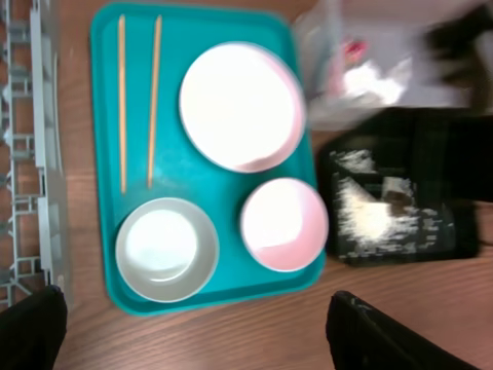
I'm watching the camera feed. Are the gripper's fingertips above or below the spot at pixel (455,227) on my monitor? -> below
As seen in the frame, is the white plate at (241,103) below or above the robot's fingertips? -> above
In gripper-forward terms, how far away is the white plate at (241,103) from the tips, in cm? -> 41.7 cm
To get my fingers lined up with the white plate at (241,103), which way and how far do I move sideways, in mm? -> 63 mm to the right
